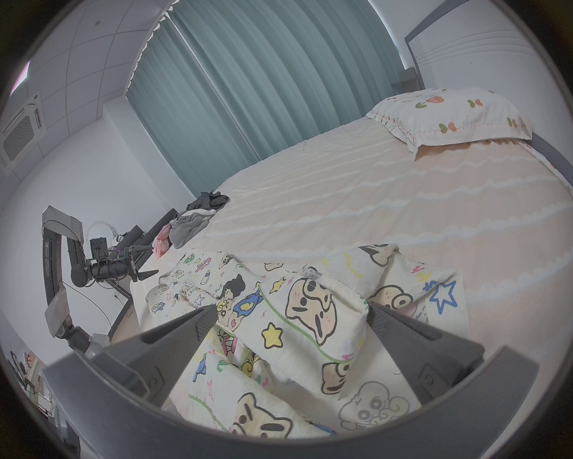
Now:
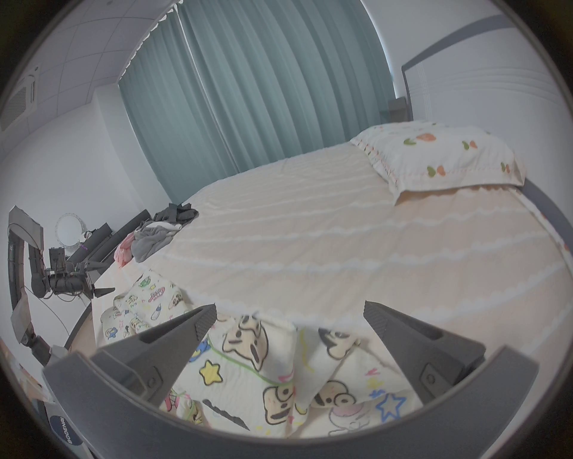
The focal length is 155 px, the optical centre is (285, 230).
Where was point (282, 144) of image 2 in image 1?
[299, 129]
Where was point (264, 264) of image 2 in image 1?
[305, 218]
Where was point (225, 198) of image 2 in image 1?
[253, 182]
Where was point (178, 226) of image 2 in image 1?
[212, 211]
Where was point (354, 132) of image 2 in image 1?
[368, 107]
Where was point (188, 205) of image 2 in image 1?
[218, 193]
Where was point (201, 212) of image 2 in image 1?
[232, 197]
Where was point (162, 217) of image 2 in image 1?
[196, 205]
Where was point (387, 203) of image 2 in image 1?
[408, 159]
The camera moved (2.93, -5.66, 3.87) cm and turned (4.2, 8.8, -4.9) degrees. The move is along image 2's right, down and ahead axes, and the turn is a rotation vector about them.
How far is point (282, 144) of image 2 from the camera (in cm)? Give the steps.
In image 1: (299, 129)
Lens distortion: too large to triangulate
Estimated depth ≈ 135.7 cm
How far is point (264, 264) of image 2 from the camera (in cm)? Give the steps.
In image 1: (305, 218)
Lens distortion: small
Without the rotation = (305, 218) rotated by (-4.2, -8.8, 4.9) degrees = (282, 230)
Parallax in y = 230 - 264 = -34 px
Pixels from centre = 230 - 230 = 0 px
Depth = (focal length · move down - pixels from centre · move ahead) / parallax = (155 · (-5.66) - 0 · 3.87) / (-34) = (-877.3 - 0) / (-34) = -877.3 / (-34) = 25.8 cm
